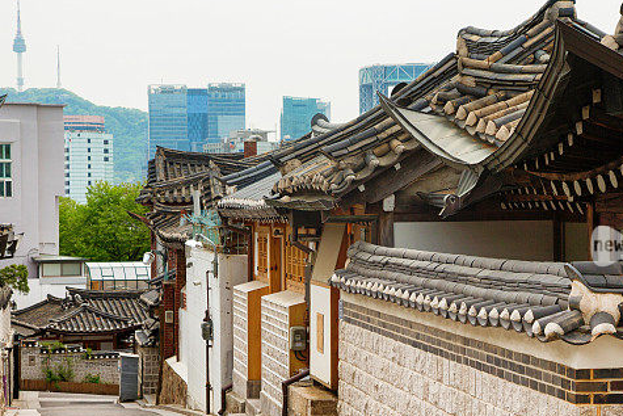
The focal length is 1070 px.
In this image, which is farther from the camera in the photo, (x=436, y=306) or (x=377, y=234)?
(x=377, y=234)

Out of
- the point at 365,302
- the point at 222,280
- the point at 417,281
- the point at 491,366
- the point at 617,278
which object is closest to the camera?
the point at 617,278

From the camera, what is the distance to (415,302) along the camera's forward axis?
1213 cm

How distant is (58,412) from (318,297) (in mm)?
22043

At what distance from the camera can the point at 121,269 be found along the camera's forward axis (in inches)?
3055

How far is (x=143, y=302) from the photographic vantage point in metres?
48.5

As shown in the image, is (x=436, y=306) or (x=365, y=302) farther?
(x=365, y=302)

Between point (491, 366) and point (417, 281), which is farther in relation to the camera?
point (417, 281)

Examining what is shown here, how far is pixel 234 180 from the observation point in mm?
30181

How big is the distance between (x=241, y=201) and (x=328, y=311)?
695cm

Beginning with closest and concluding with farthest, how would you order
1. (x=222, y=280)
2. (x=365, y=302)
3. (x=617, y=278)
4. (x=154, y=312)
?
1. (x=617, y=278)
2. (x=365, y=302)
3. (x=222, y=280)
4. (x=154, y=312)

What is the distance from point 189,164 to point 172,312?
28.1 ft

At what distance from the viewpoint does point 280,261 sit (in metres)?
25.4

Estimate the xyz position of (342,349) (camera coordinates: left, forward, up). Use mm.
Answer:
(-484, 16396, -2180)

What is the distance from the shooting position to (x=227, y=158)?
147ft

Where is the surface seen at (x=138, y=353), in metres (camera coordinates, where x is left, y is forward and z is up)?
(7.87, 48.86, -6.63)

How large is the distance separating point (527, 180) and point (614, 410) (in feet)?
14.2

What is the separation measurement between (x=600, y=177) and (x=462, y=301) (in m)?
1.81

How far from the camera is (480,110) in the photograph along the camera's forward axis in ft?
45.6

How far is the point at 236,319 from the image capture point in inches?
1109

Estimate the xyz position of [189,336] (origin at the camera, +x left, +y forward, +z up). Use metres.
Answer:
(4.07, 35.79, -4.29)

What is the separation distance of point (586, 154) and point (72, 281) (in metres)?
71.0

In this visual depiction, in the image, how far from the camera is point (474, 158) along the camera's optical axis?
41.4ft
